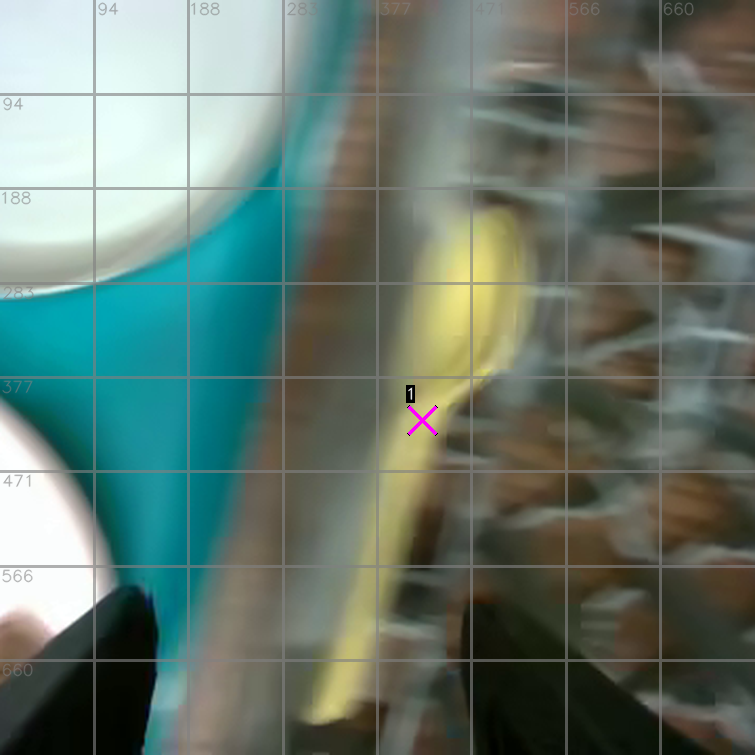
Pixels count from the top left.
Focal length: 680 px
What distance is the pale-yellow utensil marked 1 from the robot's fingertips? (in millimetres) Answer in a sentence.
The separation between the fingertips and the pale-yellow utensil marked 1 measures 100 mm.
